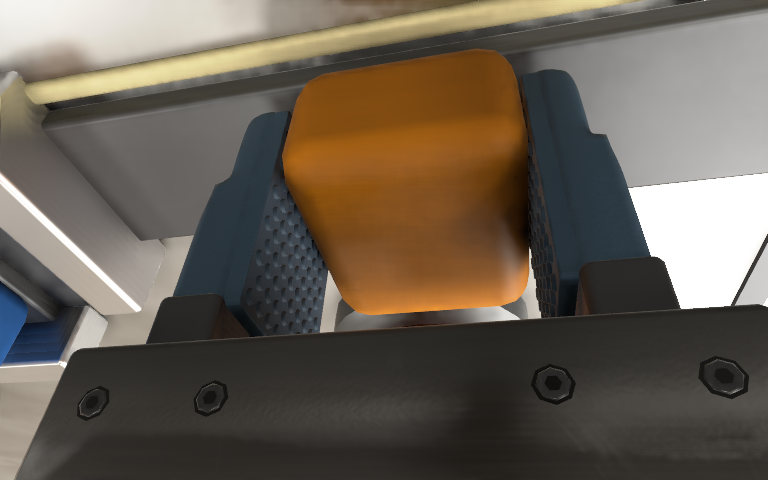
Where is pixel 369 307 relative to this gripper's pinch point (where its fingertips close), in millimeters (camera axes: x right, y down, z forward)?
(-11, 38, 7)

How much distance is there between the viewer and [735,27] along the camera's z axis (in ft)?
0.362

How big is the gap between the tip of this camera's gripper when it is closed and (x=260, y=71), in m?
0.045

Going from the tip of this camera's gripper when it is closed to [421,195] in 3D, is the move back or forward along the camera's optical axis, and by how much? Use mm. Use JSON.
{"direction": "back", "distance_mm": 26}

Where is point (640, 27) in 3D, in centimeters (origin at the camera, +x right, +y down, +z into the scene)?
(5.4, -4.5, 11.2)

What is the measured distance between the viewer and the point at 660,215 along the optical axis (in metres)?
0.166

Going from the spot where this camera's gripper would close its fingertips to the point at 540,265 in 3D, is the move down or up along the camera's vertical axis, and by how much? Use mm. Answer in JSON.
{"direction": "down", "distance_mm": 26}

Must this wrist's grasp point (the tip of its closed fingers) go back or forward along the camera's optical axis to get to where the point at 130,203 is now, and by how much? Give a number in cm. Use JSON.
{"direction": "forward", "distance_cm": 3.3}

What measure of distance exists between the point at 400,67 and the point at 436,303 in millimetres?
58

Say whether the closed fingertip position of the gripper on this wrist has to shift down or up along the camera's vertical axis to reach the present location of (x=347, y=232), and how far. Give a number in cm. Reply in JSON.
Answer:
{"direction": "down", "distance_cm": 1.9}

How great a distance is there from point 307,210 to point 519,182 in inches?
1.71

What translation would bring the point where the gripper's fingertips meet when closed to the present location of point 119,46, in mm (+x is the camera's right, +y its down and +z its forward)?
(-73, -27, 1)

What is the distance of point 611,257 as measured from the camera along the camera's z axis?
0.077 metres

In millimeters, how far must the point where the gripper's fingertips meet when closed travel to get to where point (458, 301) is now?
38

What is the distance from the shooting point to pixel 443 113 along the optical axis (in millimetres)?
99

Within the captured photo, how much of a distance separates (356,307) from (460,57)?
6.7cm

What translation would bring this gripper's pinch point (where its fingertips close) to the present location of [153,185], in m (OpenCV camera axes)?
(-0.076, 0.005, 0.026)

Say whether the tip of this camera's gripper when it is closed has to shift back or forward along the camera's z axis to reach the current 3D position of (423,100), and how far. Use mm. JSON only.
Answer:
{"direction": "back", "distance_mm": 26}

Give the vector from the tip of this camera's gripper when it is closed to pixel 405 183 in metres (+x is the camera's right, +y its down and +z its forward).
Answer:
(-0.003, 0.010, -0.028)

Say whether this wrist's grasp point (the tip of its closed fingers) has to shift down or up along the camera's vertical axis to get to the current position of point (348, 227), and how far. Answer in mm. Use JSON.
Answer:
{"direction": "down", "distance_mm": 18}
